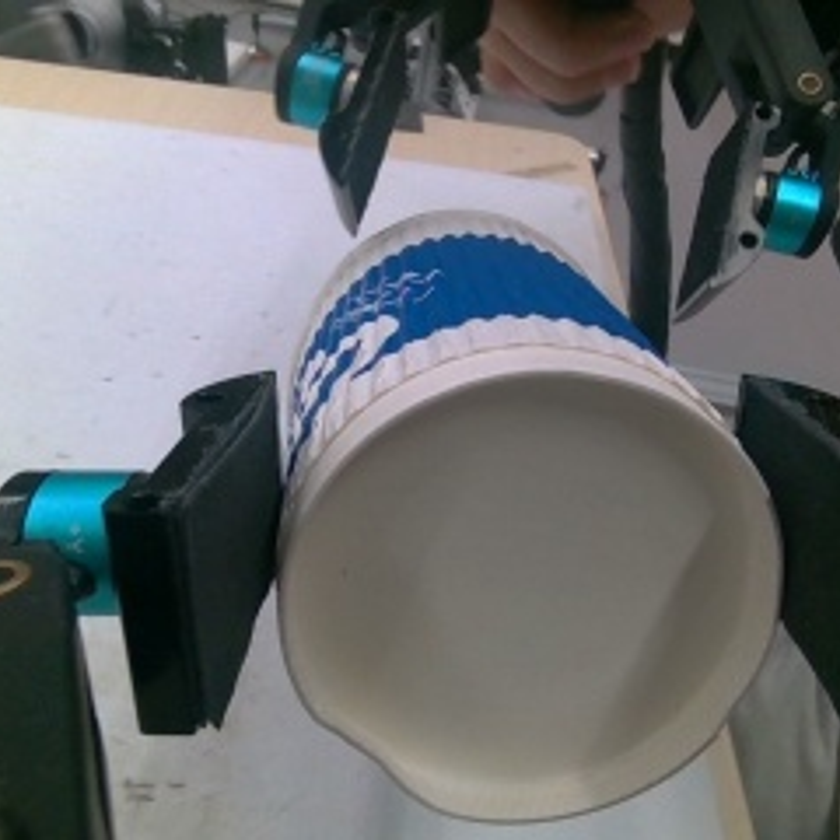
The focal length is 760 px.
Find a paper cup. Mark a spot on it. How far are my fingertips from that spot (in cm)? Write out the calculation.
Where the fingertips would meet: at (502, 469), depth ≈ 11.4 cm
Paper cup: at (526, 572), depth ≈ 8.7 cm
Ahead = object depth - fingertip depth = 8.7 - 11.4 = -2.7 cm
Right of the fingertips ≈ 0.1 cm
Down from the fingertips ≈ 1.0 cm
Distance = √(ahead² + right² + down²) = √((-2.7)² + 0.1² + 1.0²) = 2.9 cm
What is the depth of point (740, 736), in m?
0.328
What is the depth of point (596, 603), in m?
0.089
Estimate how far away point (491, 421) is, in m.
0.080
